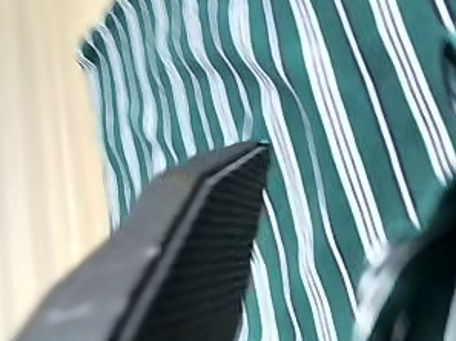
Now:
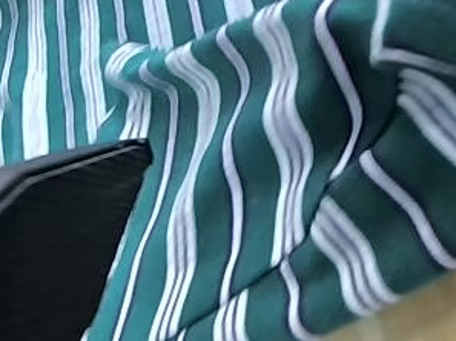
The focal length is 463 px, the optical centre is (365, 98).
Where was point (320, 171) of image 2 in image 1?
moved
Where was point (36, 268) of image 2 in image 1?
on the gripper
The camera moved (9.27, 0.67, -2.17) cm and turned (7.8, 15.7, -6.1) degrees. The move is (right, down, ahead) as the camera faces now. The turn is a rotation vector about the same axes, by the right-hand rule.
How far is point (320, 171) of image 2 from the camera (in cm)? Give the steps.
Same point in image 1: it moved, so can't triangulate
Depth ≈ 10.6 cm
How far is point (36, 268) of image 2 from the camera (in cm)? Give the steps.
Same point in image 1: it moves with the camera, so can't triangulate
Depth ≈ 6.3 cm
